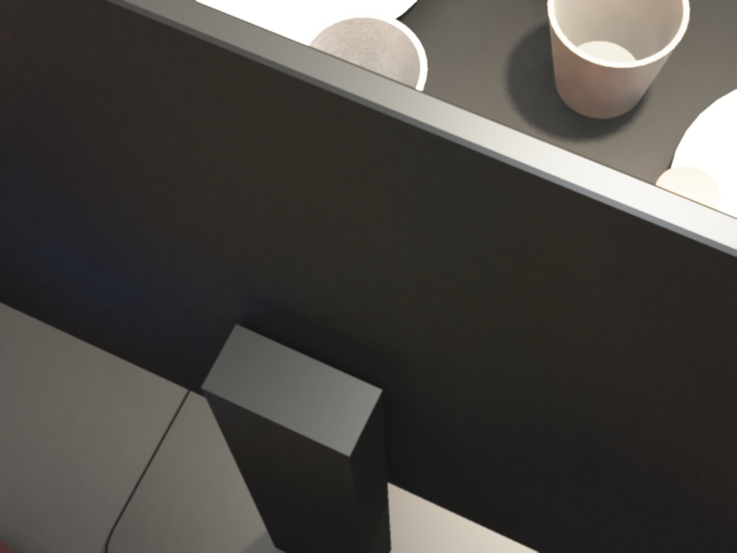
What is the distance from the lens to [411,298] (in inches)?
14.19

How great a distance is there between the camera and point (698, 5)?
82.7 cm

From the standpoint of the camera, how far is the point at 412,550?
0.693m

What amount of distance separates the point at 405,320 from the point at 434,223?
0.072m

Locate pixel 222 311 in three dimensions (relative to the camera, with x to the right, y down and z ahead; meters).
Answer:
(-0.049, 0.012, 0.454)

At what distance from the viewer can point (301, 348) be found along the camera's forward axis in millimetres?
450

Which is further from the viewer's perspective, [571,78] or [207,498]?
[571,78]

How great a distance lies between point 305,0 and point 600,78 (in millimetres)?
200

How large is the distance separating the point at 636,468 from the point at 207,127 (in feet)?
0.559

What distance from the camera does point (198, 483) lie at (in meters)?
0.710

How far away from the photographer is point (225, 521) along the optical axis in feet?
2.301

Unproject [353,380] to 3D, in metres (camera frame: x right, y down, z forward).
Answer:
(-0.005, 0.034, 0.446)

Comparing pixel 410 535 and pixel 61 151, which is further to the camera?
pixel 410 535

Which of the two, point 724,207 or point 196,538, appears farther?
point 724,207

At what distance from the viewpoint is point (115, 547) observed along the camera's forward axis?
0.698m

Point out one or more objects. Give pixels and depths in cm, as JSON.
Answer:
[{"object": "cup", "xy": [612, 41], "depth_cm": 81.2}]

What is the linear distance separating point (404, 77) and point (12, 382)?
0.276 metres

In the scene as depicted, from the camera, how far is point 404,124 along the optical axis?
0.898 ft
